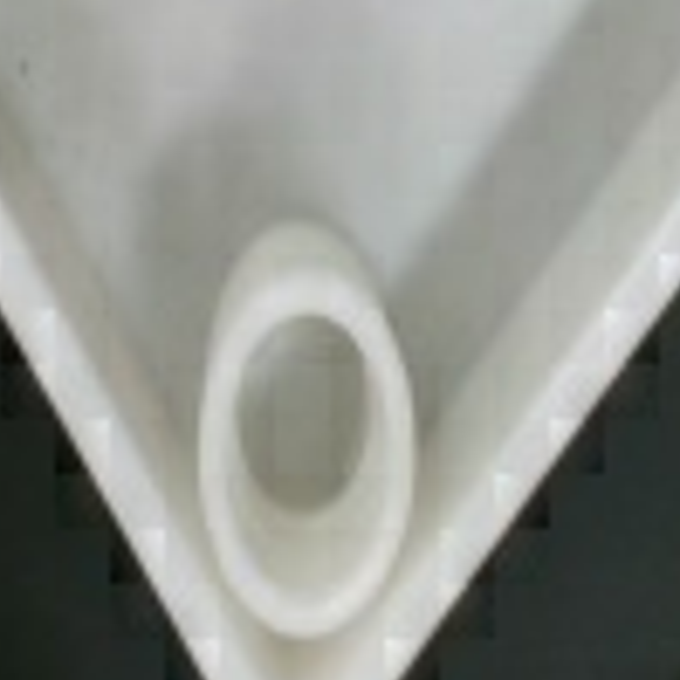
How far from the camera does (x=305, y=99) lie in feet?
0.595

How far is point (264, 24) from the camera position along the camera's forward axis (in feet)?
0.588

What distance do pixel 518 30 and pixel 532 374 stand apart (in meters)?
0.032

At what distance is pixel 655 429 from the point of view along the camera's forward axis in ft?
0.639

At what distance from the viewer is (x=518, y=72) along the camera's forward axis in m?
0.184

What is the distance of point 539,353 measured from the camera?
18.1 cm

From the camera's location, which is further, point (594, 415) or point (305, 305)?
point (594, 415)

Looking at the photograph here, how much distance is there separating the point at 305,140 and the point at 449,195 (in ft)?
0.082

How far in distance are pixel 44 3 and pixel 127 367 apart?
0.035 metres

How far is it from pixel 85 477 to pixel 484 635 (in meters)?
0.073

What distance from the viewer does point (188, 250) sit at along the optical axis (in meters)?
0.183

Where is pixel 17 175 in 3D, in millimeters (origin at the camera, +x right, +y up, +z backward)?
(-51, 15, -170)

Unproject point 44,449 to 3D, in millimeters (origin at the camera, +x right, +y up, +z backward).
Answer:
(-51, -11, -186)

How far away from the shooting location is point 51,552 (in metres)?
0.188

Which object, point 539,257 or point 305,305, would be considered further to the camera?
point 539,257

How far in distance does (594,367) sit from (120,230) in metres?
0.078

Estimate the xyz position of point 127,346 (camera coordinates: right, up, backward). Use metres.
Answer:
(-0.036, -0.001, -0.182)

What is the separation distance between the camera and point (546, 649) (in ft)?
0.652

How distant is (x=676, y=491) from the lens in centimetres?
19.7

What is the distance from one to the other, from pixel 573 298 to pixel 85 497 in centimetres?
8.5
